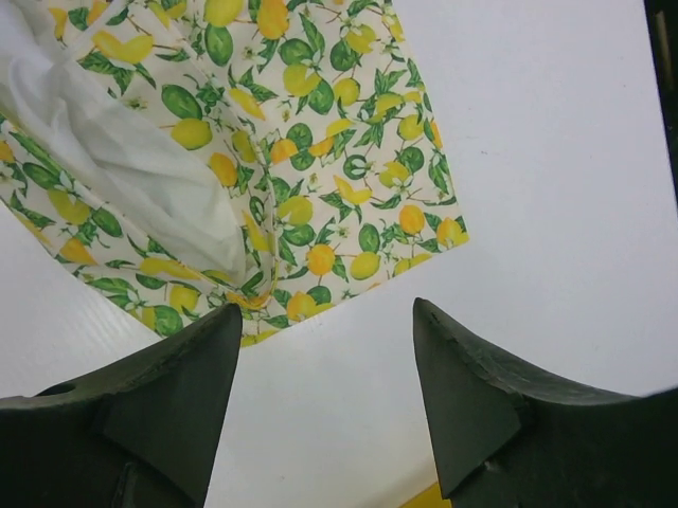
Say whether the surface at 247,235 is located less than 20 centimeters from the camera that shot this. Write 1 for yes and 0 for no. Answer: 0
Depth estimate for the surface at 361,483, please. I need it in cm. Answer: 36.5 centimeters
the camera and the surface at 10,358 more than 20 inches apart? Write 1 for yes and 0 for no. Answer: 0
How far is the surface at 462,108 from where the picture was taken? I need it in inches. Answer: 12.5 inches
